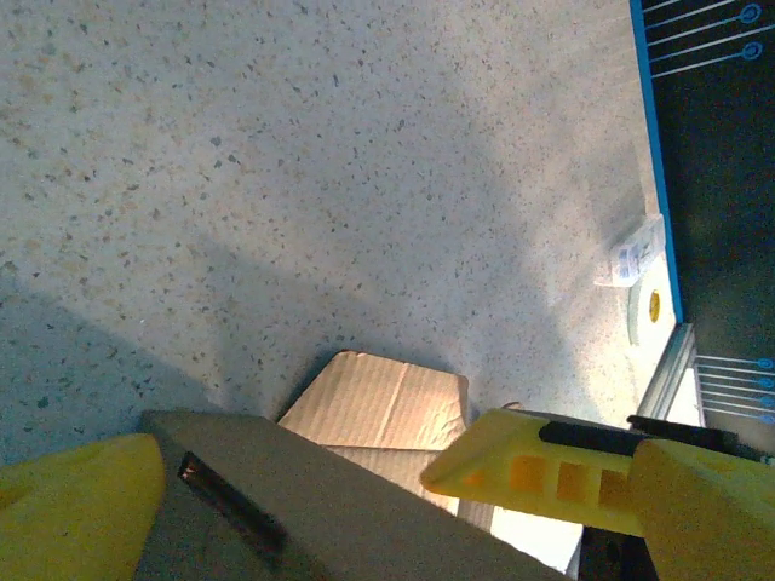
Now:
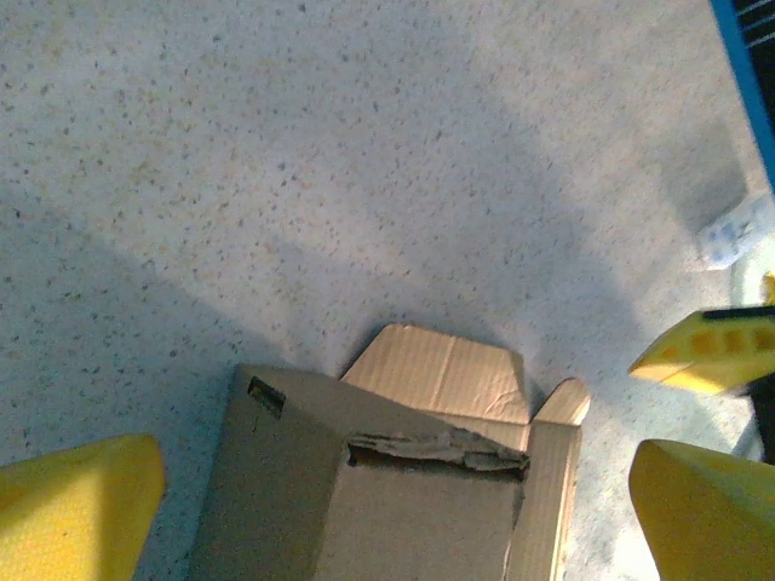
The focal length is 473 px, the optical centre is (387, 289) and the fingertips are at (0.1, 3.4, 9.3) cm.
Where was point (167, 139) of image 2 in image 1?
[44, 78]
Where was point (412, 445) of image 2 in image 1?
out of view
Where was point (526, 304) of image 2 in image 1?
[471, 322]
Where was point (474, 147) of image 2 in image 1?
[434, 143]
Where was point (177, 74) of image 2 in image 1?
out of view
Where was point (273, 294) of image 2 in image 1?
[196, 314]
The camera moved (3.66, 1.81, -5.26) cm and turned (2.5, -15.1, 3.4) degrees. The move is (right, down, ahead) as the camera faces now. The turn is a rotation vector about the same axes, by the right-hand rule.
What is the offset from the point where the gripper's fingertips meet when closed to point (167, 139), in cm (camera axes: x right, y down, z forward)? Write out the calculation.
Same point in image 1: (44, 78)
Lens distortion: small
Without the rotation = (44, 78) rotated by (-2.5, 15.1, -3.4) degrees = (201, 143)
Parallax in x = 201 - 167 = 34 px
Pixels from centre = 201 - 387 = -186 px
Depth = (focal length * move right - pixels from centre * move ahead) / parallax = (473 * 3.66 - (-186) * (-5.26)) / 34 = (1731.18 - 978.36) / 34 = 752.82 / 34 = 22.1 cm
Right of the camera ~ -10.4 cm
Down from the camera ~ -7.1 cm
Offset = (right, down, depth) - fingertips = (-10.4, -7.1, 22.1) - (0.1, 3.4, 9.3) = (-10.5, -10.5, 12.8) cm
Would the fingertips close on that exact spot? no
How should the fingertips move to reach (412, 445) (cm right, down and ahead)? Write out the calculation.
Same point in image 1: out of view, so can't triangulate
Depth ~ 10.3 cm
Right of the camera = (x - centre x) * depth / focal length = (412 - 387) * 10.3 / 473 = 0.5 cm
Down from the camera = (y - centre y) * depth / focal length = (445 - 289) * 10.3 / 473 = 3.4 cm
Offset = (right, down, depth) - fingertips = (0.5, 3.4, 10.3) - (0.1, 3.4, 9.3) = (0.4, 0.0, 1.0) cm
Would the fingertips close on that exact spot? maybe
